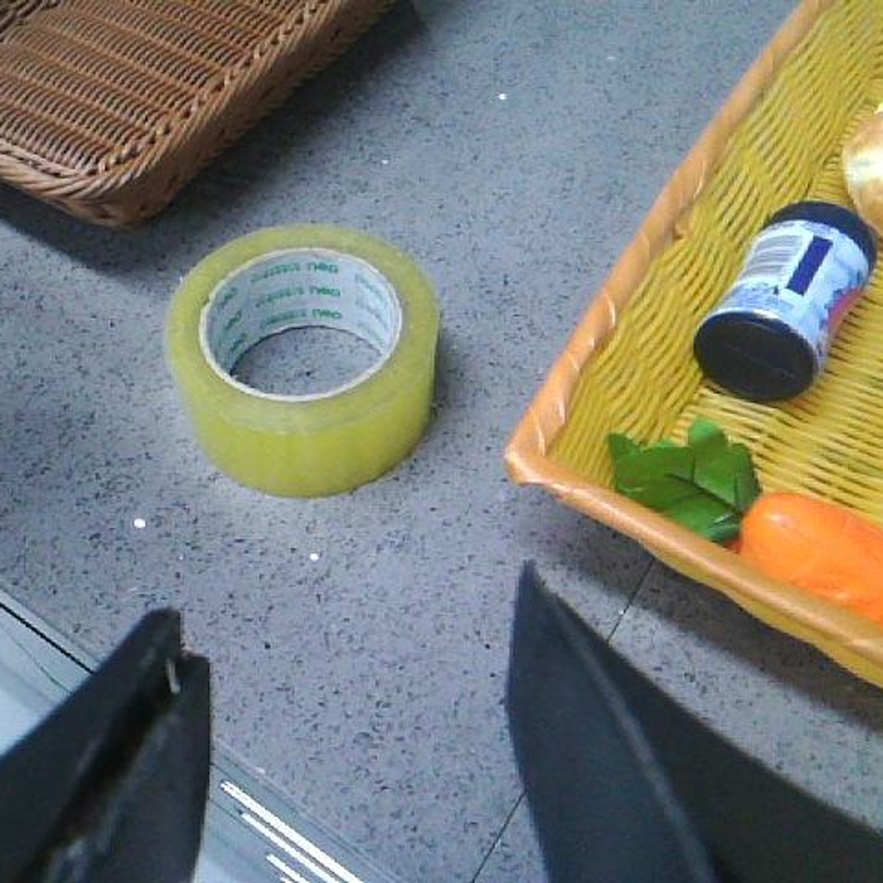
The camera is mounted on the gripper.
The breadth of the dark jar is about 1.7 in.
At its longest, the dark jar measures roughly 3.5 in.
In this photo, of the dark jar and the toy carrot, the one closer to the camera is the toy carrot.
